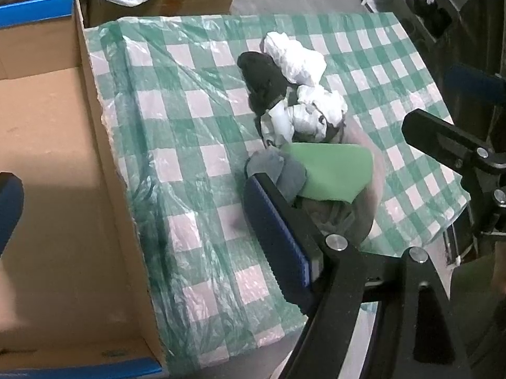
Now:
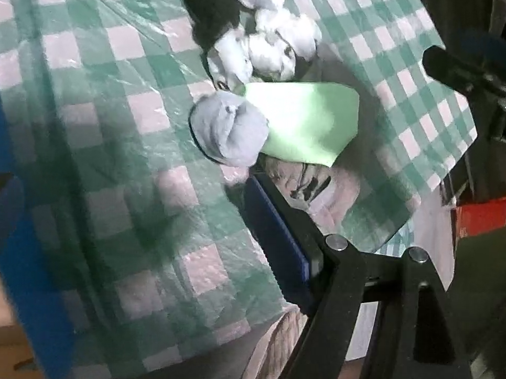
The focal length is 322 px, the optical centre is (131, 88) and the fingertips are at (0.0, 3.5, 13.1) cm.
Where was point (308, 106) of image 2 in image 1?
[334, 160]
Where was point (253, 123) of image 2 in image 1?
[295, 171]
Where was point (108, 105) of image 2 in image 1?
[186, 151]
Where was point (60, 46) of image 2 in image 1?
[150, 102]
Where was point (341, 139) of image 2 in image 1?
[358, 185]
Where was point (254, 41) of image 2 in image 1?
[297, 110]
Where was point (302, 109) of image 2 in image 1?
[329, 163]
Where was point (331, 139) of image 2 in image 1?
[351, 185]
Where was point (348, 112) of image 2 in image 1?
[365, 166]
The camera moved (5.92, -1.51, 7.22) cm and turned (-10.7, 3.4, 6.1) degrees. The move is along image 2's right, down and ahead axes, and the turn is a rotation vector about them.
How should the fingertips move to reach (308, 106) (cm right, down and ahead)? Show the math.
Match in image 1: (334, 160)
Lens distortion: too large to triangulate
Estimated depth ≈ 23.2 cm
Right of the camera ≈ 14.3 cm
Down from the camera ≈ 1.4 cm
Offset = (right, down, depth) - fingertips = (14.3, 1.4, 23.2) - (0.0, 3.5, 13.1) = (14.3, -2.1, 10.1) cm
Would closing now pinch that exact spot? no
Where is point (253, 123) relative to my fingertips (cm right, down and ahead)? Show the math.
Match in image 1: (295, 171)
Lens distortion: too large to triangulate
Estimated depth ≈ 22.9 cm
Right of the camera ≈ 9.1 cm
Down from the camera ≈ 2.7 cm
Offset = (right, down, depth) - fingertips = (9.1, 2.7, 22.9) - (0.0, 3.5, 13.1) = (9.1, -0.8, 9.8) cm
Would closing now pinch that exact spot? no
